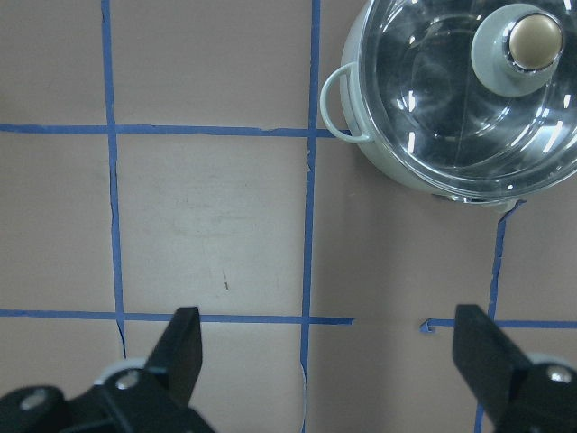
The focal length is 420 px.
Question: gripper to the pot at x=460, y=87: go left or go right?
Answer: right

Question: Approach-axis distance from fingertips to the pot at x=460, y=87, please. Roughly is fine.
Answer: about 0.32 metres

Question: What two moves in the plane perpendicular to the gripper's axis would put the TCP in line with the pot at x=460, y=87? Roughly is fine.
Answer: 0.16 metres right, 0.11 metres up

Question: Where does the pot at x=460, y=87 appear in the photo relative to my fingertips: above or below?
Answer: above

